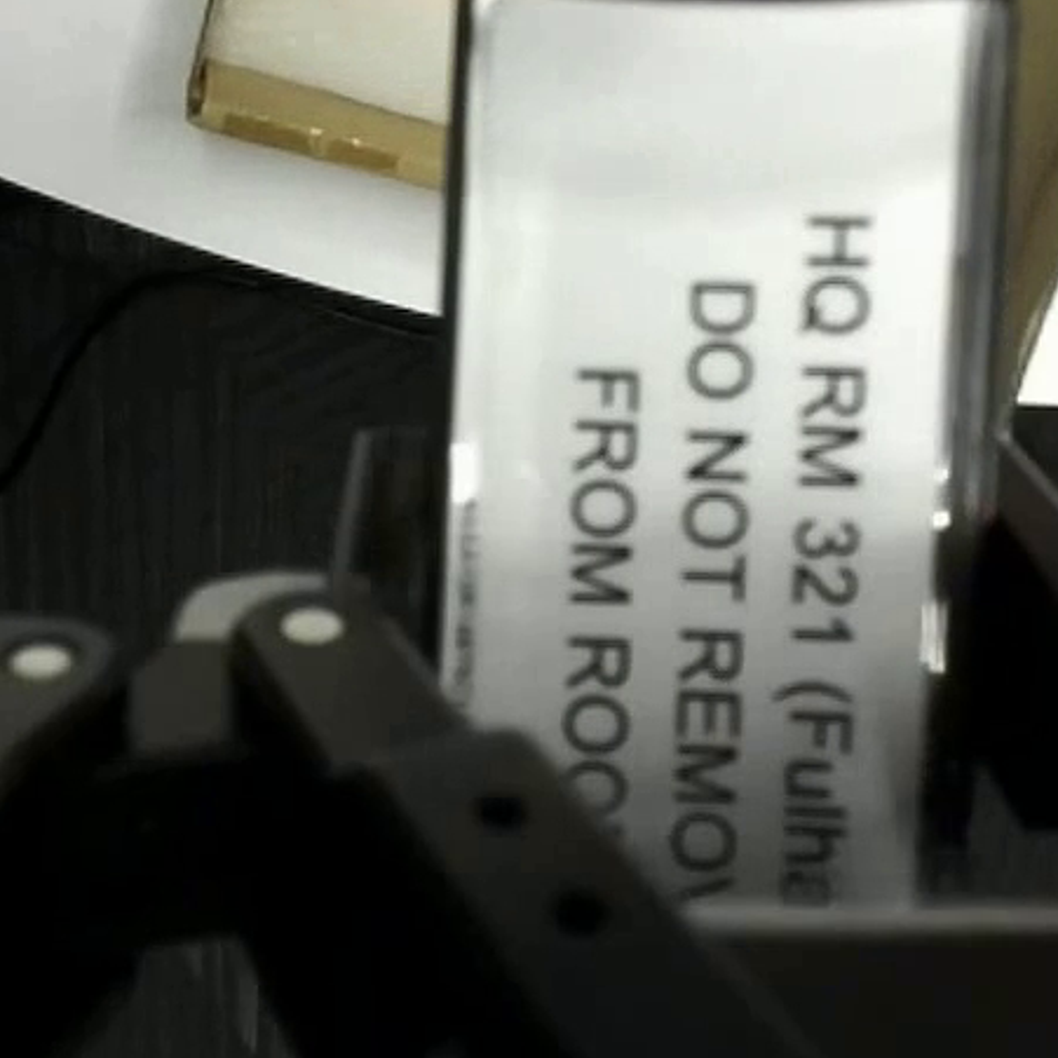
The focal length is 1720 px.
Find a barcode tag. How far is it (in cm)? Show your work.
Position in the image: (723, 172)
Edges: (452, 438), (986, 455)
Span in the image = sqrt((986 - 452)^2 + (455 - 438)^2) = 534 px
Physical span: about 4.3 cm
Depth = focal length * physical span / span in the image = 1720 * 4.3 / 534 = 13.9 cm
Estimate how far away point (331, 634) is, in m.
0.12
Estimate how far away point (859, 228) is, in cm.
14.0
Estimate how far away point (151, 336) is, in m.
1.36
